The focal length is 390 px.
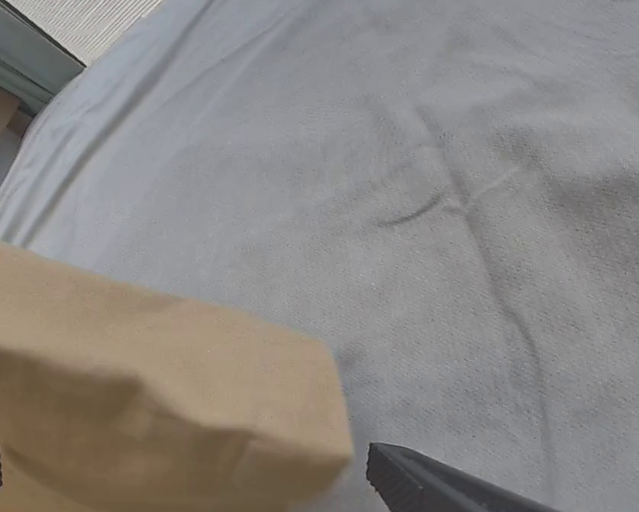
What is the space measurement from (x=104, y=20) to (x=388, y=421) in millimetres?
1320

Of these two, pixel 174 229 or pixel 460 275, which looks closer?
pixel 460 275

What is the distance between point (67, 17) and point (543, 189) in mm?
1350

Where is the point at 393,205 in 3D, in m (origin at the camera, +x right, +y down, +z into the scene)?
(0.040, -0.026, 0.216)

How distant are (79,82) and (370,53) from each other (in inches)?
40.67

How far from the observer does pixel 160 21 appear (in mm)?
730

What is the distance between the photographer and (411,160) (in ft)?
0.729

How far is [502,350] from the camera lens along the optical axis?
0.518 feet

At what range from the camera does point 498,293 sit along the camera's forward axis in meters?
0.169

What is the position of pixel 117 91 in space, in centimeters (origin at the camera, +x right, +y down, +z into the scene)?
(-35.2, -30.8, 62.3)

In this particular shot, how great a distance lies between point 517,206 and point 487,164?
0.093 feet

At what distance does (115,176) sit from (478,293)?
0.419m

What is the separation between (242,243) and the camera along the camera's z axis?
0.262 m

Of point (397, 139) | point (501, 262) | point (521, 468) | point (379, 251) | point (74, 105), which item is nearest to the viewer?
point (521, 468)

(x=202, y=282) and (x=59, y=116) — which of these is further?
(x=59, y=116)

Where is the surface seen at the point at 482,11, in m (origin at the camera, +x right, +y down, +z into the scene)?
(0.120, -0.160, 0.248)

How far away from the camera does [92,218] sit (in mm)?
412

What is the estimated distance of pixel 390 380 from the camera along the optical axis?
0.174 m

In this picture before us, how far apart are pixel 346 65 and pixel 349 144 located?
0.284 feet

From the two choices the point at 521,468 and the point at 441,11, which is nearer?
the point at 521,468

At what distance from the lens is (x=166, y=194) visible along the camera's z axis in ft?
1.126

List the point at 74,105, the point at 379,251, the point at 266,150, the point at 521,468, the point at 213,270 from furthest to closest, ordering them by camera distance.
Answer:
1. the point at 74,105
2. the point at 266,150
3. the point at 213,270
4. the point at 379,251
5. the point at 521,468

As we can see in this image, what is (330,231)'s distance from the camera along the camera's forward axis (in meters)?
0.229
